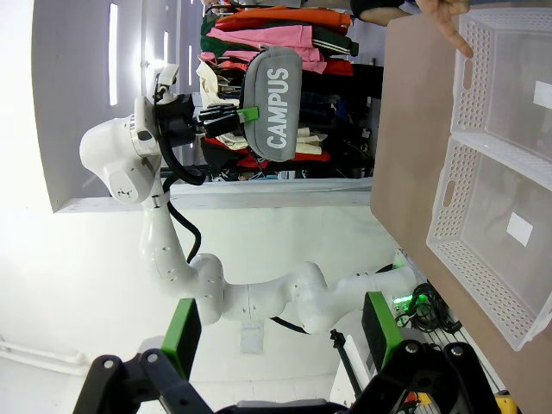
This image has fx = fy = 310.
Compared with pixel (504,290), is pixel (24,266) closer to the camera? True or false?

false

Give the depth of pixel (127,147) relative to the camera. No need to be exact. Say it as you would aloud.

fifty-one centimetres

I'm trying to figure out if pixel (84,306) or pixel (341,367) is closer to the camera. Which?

pixel (341,367)

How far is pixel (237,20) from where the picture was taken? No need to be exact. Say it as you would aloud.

one hundred fifty-one centimetres

